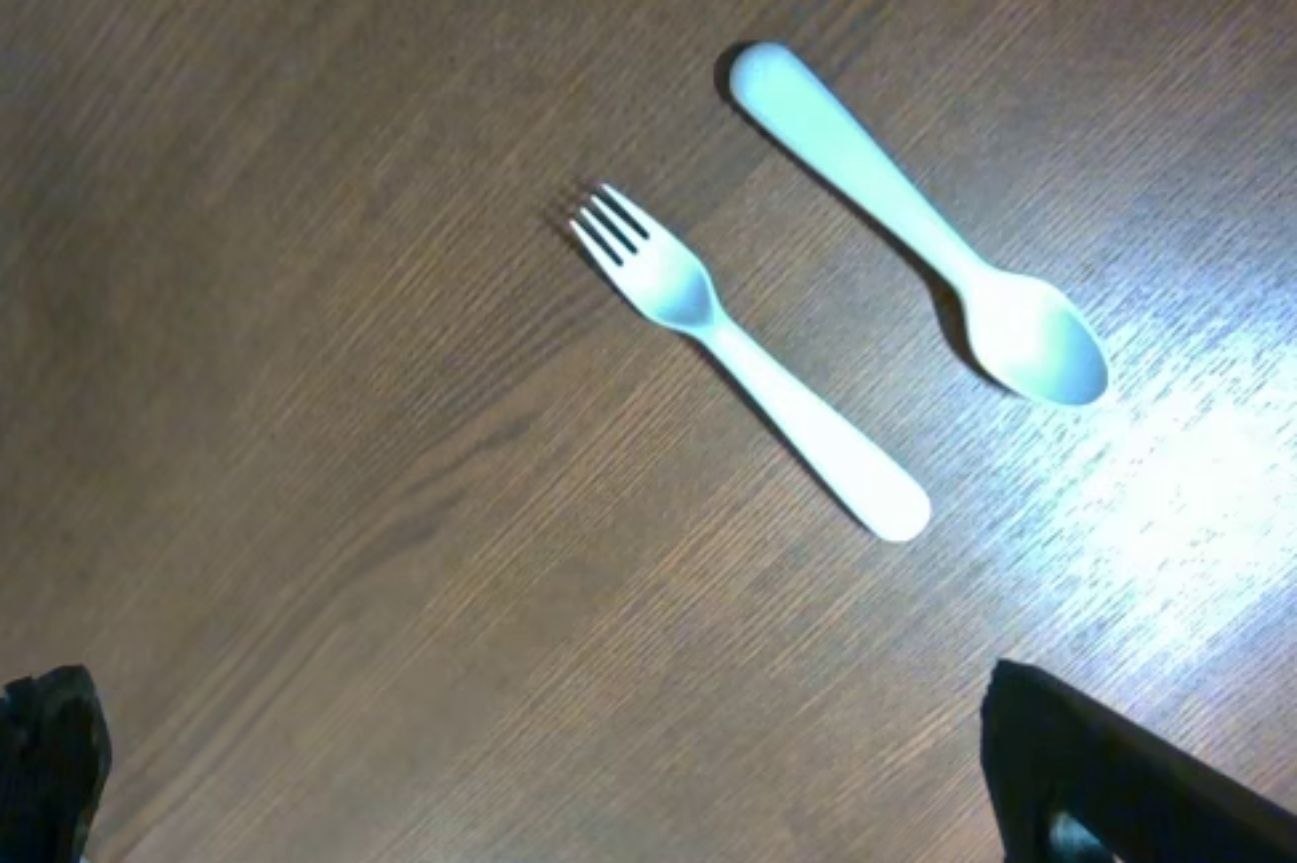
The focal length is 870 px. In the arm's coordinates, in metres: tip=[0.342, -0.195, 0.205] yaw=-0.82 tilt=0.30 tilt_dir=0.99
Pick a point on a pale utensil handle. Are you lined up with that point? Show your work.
Pale utensil handle: at (864, 478)
Spot straight below the gripper: (570, 415)
Error right in the picture: about 0.100 m
Error up in the picture: about -0.018 m
Picture right, in the arm's axes = (cos(yaw), sin(yaw)) = (cos(-0.82), sin(-0.82)) = (0.682, -0.731)
Picture up, in the arm's axes = (-sin(yaw), cos(yaw)) = (0.731, 0.682)
Move = error right * picture right + error up * picture up = 0.100 * (0.682, -0.731) + (-0.018) * (0.731, 0.682) = (0.055, -0.085) m
Target = tip + move = (0.342, -0.195) + (0.055, -0.085) = (0.397, -0.280) m
Length of the move = sqrt(0.055^2 + (-0.085)^2) = 0.101 m
Lined up (within 0.02 m)? 0.101 >= 0.02, so no
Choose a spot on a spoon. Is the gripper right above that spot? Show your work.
Spoon: at (1037, 347)
Spot straight below the gripper: (570, 415)
Error right in the picture: about 0.154 m
Error up in the picture: about 0.027 m
Picture right, in the arm's axes = (cos(yaw), sin(yaw)) = (cos(-0.82), sin(-0.82)) = (0.682, -0.731)
Picture up, in the arm's axes = (-sin(yaw), cos(yaw)) = (0.731, 0.682)
Move = error right * picture right + error up * picture up = 0.154 * (0.682, -0.731) + 0.027 * (0.731, 0.682) = (0.125, -0.094) m
Target = tip + move = (0.342, -0.195) + (0.125, -0.094) = (0.467, -0.289) m
Length of the move = sqrt(0.125^2 + (-0.094)^2) = 0.156 m
Lined up (within 0.02 m)? 0.156 >= 0.02, so no
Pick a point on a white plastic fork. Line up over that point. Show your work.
White plastic fork: at (656, 273)
Spot straight below the gripper: (570, 415)
Error right in the picture: about 0.028 m
Error up in the picture: about 0.050 m
Picture right, in the arm's axes = (cos(yaw), sin(yaw)) = (cos(-0.82), sin(-0.82)) = (0.682, -0.731)
Picture up, in the arm's axes = (-sin(yaw), cos(yaw)) = (0.731, 0.682)
Move = error right * picture right + error up * picture up = 0.028 * (0.682, -0.731) + 0.050 * (0.731, 0.682) = (0.056, 0.014) m
Target = tip + move = (0.342, -0.195) + (0.056, 0.014) = (0.398, -0.181) m
Length of the move = sqrt(0.056^2 + 0.014^2) = 0.058 m
Lined up to begin with (within 0.02 m)? 0.058 >= 0.02, so no
